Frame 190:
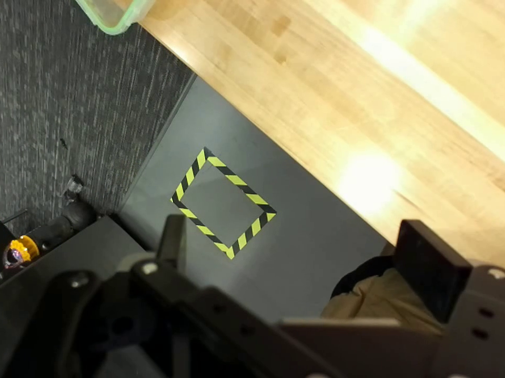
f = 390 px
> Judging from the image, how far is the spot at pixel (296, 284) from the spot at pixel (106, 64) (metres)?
roughly 1.56 m
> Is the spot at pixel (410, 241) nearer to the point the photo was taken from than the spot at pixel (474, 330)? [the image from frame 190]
no
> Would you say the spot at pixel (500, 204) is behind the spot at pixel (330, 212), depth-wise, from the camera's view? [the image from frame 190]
no
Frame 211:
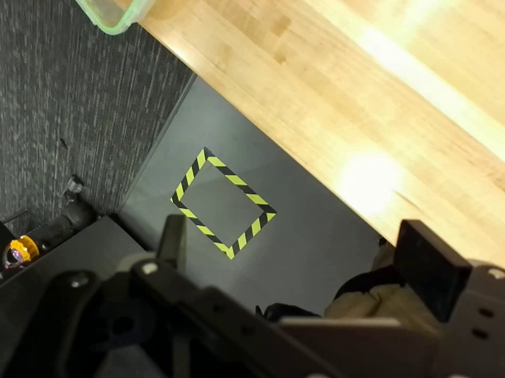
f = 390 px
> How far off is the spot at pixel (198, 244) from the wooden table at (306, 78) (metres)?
roughly 1.89 m
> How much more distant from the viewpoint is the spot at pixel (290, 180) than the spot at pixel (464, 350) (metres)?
By about 1.70 m.
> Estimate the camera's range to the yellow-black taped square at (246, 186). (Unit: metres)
Around 1.92 m.
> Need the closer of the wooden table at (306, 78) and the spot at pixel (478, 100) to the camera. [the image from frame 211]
Looks like the spot at pixel (478, 100).
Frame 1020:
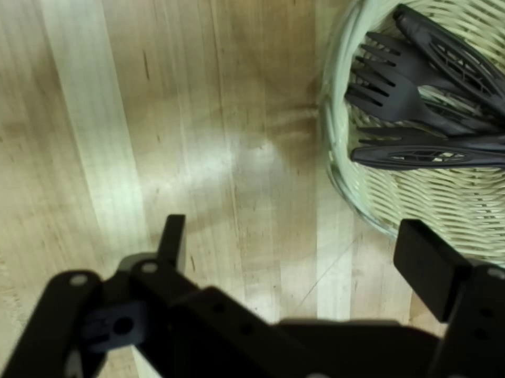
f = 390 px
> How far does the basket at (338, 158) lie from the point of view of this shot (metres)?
Approximately 0.17 m.
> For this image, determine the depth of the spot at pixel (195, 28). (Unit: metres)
Roughly 0.19 m.
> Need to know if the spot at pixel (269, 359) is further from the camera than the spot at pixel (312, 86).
no
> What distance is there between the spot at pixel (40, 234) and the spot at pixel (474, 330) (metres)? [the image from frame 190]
Estimated: 2.63 m.
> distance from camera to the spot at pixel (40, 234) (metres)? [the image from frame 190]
That's 2.32 m.
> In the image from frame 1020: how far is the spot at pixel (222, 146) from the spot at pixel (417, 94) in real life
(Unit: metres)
It comes to 0.11 m.
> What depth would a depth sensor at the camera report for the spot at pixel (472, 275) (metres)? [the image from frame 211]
About 0.12 m from the camera.
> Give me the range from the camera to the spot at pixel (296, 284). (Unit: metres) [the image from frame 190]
About 2.06 m.
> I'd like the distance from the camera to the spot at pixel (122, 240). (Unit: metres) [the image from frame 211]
Maybe 2.49 m.
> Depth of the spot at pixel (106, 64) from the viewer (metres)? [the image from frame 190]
Its depth is about 2.03 m.
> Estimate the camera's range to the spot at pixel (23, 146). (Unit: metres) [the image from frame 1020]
Maybe 0.18 m.
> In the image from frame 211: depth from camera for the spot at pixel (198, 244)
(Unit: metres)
Around 2.31 m.
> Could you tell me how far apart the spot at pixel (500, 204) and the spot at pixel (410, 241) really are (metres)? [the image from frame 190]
About 0.41 m apart.
